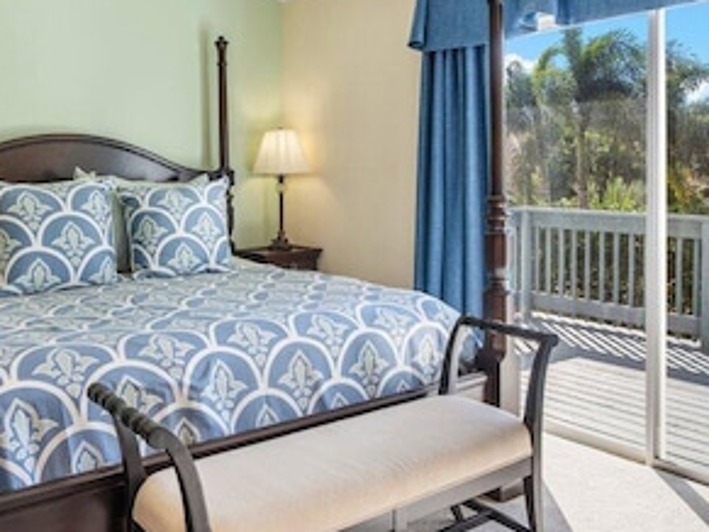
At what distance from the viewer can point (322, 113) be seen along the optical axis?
15.1 ft

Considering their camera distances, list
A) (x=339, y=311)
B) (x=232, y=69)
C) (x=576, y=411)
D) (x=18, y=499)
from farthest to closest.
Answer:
1. (x=232, y=69)
2. (x=576, y=411)
3. (x=339, y=311)
4. (x=18, y=499)

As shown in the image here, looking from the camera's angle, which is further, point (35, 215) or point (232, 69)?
point (232, 69)

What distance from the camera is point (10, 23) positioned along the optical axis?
3.60 metres

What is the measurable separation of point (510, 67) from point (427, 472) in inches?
97.8

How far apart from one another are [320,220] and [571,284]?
1.67m

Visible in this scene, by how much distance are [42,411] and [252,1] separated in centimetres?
354

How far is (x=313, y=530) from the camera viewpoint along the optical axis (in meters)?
1.83

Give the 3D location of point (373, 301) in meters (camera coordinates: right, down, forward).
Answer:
(0.06, 0.12, 2.79)

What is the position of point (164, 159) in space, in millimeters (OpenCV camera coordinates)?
(-1179, -662, 4260)

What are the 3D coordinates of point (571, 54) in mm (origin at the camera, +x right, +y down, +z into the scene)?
(1067, -1064, 3572)

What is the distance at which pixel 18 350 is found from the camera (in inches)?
77.0

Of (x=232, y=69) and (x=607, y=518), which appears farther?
(x=232, y=69)

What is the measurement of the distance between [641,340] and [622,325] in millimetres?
106

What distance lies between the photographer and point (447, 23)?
368 centimetres

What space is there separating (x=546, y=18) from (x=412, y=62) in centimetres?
86

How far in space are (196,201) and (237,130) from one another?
1277 millimetres

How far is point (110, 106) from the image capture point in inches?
159

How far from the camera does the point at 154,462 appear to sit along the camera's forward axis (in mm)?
2063

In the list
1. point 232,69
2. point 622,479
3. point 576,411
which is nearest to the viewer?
point 622,479

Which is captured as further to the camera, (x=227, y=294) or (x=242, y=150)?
(x=242, y=150)

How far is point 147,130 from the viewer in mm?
4216

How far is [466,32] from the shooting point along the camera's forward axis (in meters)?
3.59
